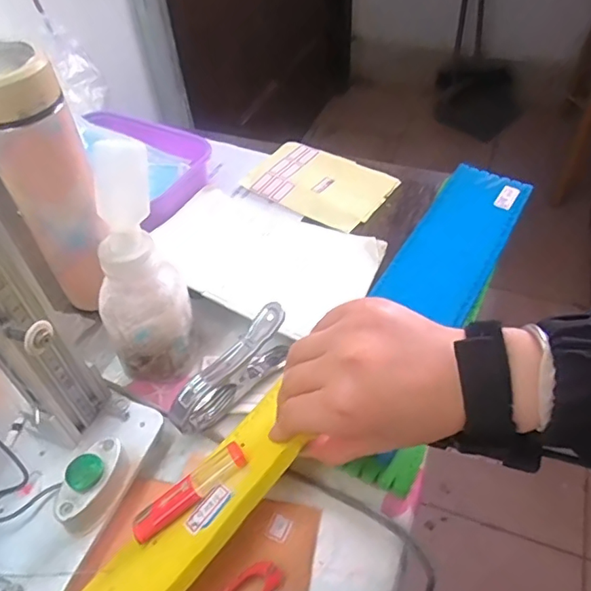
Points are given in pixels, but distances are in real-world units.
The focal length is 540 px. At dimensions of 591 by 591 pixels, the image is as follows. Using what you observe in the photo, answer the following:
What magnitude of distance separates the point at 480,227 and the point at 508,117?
1.39 metres

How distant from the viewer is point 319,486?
38.4 centimetres

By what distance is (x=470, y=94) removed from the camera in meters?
1.69

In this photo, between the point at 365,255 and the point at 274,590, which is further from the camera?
the point at 365,255

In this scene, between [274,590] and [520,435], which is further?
[274,590]

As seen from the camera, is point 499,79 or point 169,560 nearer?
point 169,560

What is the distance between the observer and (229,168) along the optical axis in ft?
2.09

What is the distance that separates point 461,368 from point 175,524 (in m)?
0.21

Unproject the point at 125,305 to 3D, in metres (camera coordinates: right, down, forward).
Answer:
(-0.125, 0.007, 0.398)

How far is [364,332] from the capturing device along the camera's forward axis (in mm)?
308

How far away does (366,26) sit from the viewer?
176.1cm

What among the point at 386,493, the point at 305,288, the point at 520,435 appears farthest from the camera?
the point at 305,288

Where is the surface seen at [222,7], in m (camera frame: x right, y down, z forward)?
(-0.171, -0.672, 1.257)

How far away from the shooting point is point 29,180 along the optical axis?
393 millimetres

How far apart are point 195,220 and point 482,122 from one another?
146.6 cm

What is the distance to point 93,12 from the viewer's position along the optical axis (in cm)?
82.9

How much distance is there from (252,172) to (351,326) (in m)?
0.35

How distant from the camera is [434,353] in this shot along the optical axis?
0.31 meters

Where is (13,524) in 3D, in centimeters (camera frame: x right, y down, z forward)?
(-18.9, 15.4, 36.3)

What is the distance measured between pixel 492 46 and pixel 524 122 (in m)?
0.36

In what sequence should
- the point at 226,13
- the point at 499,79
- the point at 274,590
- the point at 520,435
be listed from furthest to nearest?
the point at 499,79 → the point at 226,13 → the point at 274,590 → the point at 520,435

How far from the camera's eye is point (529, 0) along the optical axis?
5.318 feet

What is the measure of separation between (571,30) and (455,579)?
1.56m
